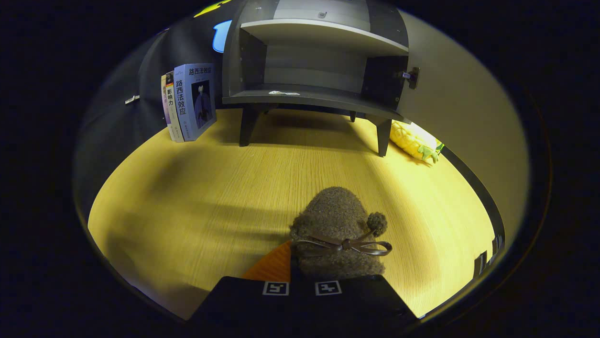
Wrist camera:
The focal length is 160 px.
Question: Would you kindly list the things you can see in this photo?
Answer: There are some upright books, an open dark cabinet, a fuzzy brown item with a bow and a pompom, something orange beside it, and a yellow and green item, all on a wooden surface, with a black gripper at the bottom.

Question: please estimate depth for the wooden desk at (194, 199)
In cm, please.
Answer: 18.7

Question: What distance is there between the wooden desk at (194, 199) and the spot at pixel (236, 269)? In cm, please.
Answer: 13.1

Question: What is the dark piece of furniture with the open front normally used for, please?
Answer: Storing things

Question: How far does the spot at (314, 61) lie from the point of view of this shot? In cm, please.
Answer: 38.7

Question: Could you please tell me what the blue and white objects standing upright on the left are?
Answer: Books

